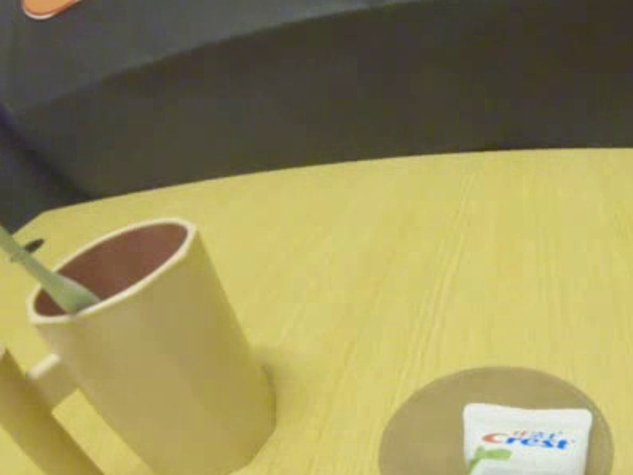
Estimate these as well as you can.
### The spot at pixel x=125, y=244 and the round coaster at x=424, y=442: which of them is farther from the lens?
the spot at pixel x=125, y=244

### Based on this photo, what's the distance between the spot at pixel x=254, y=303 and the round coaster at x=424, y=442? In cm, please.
17.7 cm

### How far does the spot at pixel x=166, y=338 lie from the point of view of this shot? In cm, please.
17.5 cm

